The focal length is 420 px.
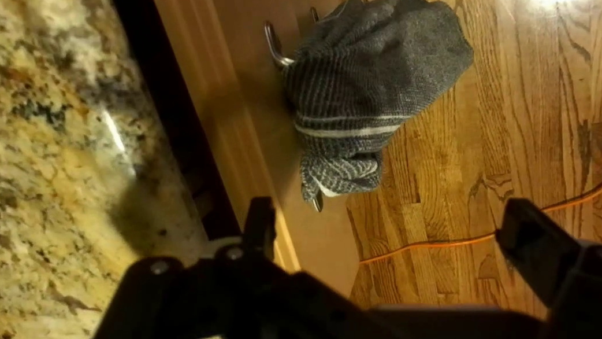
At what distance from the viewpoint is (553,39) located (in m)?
0.90

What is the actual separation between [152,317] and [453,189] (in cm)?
109.1

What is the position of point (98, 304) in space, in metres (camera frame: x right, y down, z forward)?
(-0.104, 0.070, 0.220)

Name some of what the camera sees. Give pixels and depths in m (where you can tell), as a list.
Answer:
- grey towel (376,68): 0.302 m
- orange cord (429,245)

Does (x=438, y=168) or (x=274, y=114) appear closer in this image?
(x=274, y=114)

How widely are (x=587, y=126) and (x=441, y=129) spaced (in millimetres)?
314

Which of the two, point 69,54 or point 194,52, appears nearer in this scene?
point 69,54

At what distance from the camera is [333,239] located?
31.7cm

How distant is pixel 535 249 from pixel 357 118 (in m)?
0.15

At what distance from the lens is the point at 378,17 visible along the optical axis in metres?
0.36

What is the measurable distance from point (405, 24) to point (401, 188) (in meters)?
0.80

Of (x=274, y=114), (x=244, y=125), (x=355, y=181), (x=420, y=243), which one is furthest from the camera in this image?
(x=420, y=243)

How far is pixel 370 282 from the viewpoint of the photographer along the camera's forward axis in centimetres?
129.2

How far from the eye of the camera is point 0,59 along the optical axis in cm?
17.0

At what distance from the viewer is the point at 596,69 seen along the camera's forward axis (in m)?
0.89

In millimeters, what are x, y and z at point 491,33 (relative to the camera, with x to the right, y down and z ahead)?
(418, -298, 926)

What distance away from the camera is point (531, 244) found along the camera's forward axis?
0.450 ft

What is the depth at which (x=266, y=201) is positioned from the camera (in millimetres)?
151
